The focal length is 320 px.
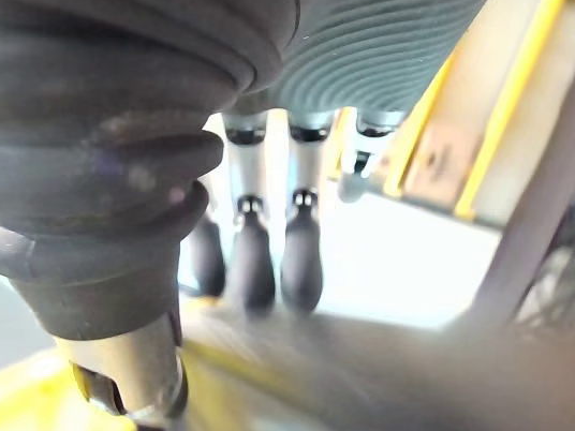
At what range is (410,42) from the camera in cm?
7.3

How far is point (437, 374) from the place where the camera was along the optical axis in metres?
0.092

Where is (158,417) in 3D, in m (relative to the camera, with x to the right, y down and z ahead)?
(-0.034, 0.053, 0.078)

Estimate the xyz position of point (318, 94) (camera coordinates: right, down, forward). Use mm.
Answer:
(8, -31, 87)

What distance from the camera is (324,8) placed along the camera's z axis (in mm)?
59

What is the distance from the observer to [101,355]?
0.208ft

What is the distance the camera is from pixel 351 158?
133 millimetres

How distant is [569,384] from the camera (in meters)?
0.098

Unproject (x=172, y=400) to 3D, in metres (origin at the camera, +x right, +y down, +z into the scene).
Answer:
(-0.031, 0.050, 0.081)

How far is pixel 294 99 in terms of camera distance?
0.296ft

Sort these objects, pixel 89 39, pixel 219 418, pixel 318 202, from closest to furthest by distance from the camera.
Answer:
pixel 89 39, pixel 219 418, pixel 318 202

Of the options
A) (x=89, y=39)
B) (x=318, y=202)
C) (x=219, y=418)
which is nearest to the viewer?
(x=89, y=39)

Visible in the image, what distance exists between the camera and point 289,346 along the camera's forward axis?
98 millimetres

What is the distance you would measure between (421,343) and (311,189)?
0.215ft

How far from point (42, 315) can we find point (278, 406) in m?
0.059

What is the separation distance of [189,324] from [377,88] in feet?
0.292

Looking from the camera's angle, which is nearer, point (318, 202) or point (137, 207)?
point (137, 207)

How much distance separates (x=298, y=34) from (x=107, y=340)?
0.071m

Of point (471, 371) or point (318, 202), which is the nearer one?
point (471, 371)

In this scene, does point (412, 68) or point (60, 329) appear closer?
point (60, 329)

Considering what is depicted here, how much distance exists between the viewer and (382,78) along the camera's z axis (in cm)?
8.3

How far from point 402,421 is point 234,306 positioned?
0.206 feet
